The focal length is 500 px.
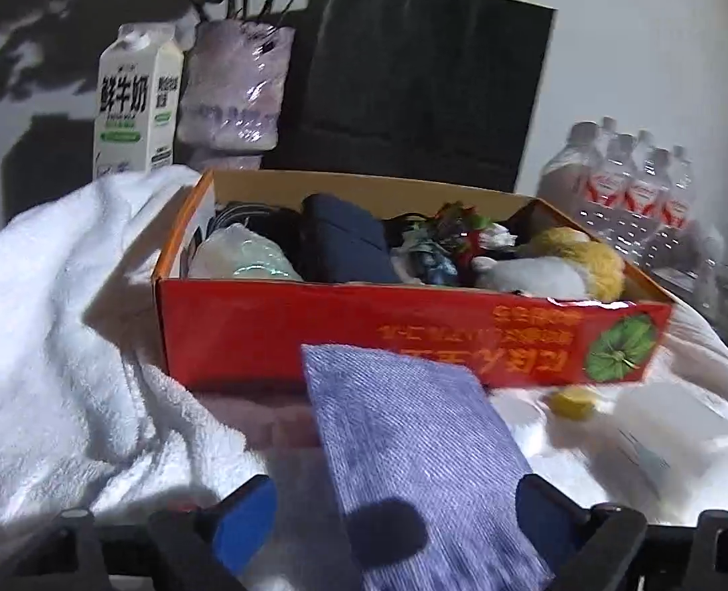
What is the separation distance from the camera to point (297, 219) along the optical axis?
0.41m

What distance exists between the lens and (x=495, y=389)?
30.0 centimetres

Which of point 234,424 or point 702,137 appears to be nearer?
point 234,424

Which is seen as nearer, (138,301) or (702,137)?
(138,301)

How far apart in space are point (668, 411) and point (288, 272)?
0.22 meters

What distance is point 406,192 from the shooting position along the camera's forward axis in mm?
461

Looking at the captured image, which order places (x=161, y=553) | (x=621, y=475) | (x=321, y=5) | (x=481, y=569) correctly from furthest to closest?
(x=321, y=5) → (x=621, y=475) → (x=481, y=569) → (x=161, y=553)

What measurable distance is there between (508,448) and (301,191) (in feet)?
1.02

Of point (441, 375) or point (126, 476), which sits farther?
point (441, 375)

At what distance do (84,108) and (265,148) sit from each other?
12.72 inches

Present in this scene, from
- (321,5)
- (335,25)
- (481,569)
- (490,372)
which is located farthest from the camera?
(321,5)

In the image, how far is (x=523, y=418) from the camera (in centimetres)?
27.6

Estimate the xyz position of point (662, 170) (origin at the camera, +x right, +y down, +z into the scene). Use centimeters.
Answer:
(42.3, -19.5, 61.7)

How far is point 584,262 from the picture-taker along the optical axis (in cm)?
32.9

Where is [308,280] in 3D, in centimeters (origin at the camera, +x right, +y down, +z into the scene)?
(-3.3, -1.0, 30.0)

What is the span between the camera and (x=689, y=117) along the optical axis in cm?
60.2

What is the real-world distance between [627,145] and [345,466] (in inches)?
25.23

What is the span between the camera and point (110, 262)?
315mm

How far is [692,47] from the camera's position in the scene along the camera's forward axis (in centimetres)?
55.8

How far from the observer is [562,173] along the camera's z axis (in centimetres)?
64.4

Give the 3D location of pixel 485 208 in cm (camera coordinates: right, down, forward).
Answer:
(11.8, -8.8, 48.2)

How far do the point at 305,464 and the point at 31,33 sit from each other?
2.534ft

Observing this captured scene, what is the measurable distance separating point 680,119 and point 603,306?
1.755 feet
